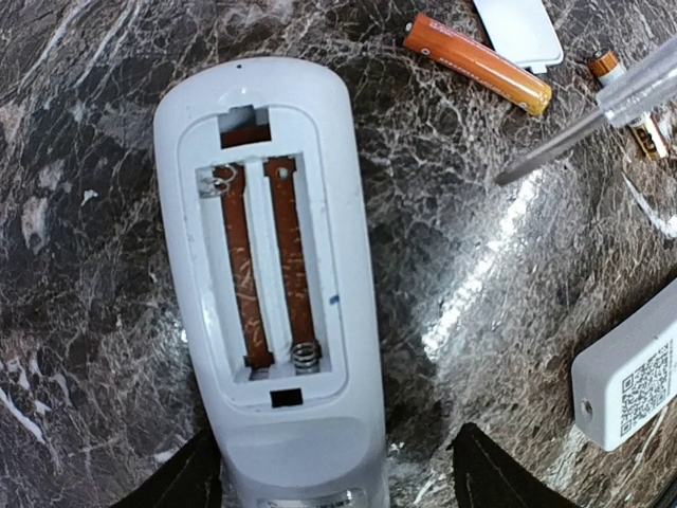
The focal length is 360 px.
Down or up in the picture: which way must the orange battery go to end up at the white remote? down
As seen in the picture, which way should the gripper move horizontally to make room between itself and the orange battery? left
In image coordinates, is the orange battery located right or left of the white remote? right
Will moving the gripper forward by 1.2cm overshoot the orange battery at the fingertips? no
